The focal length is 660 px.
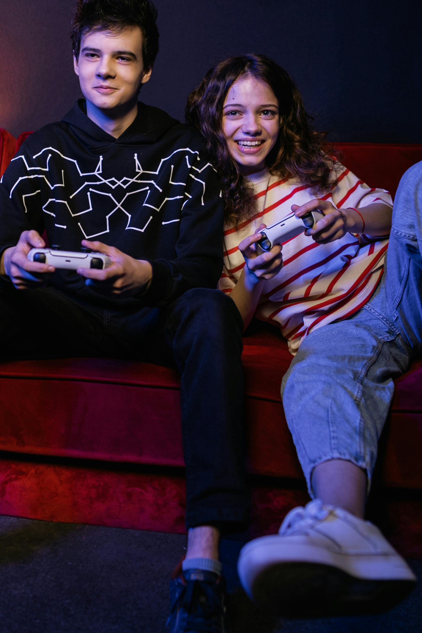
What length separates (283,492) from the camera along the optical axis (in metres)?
1.25

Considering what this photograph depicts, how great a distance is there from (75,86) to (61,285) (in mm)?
1024

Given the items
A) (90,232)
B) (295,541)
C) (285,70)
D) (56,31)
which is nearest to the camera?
(295,541)

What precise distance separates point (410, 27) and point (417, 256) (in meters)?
1.10

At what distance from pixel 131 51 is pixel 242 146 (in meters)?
0.33

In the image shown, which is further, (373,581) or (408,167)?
(408,167)

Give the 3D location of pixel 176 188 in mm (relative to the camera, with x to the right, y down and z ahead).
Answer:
(-74, -277, 1412)

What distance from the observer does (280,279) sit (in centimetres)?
144

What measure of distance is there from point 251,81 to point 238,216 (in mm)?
309

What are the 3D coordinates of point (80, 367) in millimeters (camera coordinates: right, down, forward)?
(-249, 97, 1262)

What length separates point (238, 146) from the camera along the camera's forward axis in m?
1.46

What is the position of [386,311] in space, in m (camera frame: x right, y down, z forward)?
(0.34, -0.01, 1.32)

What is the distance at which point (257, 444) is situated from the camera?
120cm

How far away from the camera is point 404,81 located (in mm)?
2023

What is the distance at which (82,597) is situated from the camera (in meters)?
1.12

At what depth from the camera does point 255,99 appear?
145 cm

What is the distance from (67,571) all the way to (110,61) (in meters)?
1.03

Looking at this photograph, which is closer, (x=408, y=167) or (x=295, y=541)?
(x=295, y=541)

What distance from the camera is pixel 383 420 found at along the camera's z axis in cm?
111

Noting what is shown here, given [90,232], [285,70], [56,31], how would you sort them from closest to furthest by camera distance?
[90,232] → [285,70] → [56,31]

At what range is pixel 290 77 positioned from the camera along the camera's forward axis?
1849mm

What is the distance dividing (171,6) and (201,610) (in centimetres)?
177

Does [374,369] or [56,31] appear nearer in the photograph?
[374,369]
